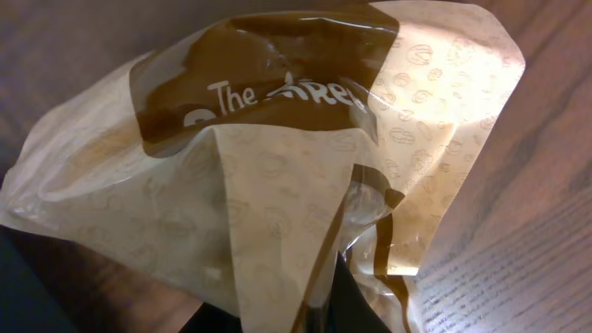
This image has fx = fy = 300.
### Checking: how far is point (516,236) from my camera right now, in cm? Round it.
12

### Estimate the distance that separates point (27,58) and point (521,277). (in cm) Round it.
24

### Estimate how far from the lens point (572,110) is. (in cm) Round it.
11

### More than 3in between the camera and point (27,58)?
yes

